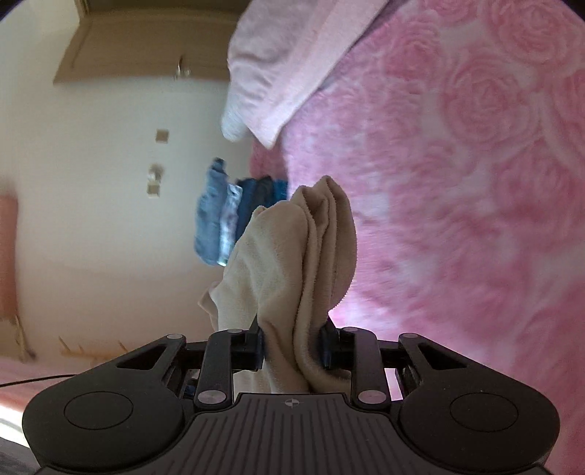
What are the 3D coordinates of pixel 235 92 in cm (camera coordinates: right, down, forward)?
(-14.5, -44.8, 63.7)

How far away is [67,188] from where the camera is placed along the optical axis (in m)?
1.36

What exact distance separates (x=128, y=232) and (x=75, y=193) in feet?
1.64

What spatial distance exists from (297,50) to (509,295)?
527 mm

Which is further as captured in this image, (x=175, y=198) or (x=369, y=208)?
(x=175, y=198)

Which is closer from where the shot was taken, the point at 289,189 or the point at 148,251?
the point at 289,189

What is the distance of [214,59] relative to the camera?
1701 millimetres

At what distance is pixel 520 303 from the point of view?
0.17 meters

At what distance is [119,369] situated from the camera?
6.2 centimetres

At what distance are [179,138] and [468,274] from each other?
1955mm

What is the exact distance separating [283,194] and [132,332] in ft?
5.17

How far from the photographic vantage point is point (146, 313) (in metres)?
1.68

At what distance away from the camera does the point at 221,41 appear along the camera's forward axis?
1.70m

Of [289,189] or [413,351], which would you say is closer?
[413,351]

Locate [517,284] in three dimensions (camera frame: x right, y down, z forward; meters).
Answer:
(0.199, 0.023, 0.176)

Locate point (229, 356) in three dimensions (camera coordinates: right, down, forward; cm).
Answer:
(-1.8, 2.9, 7.7)

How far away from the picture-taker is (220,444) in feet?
0.14

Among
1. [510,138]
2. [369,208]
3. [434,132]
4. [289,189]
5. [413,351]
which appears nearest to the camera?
[413,351]

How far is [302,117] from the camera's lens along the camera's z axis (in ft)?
1.99

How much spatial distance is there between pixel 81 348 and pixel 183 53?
234.7cm

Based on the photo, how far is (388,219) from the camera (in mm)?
346

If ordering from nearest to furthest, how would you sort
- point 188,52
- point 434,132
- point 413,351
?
point 413,351
point 434,132
point 188,52

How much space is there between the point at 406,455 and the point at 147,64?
2.36m
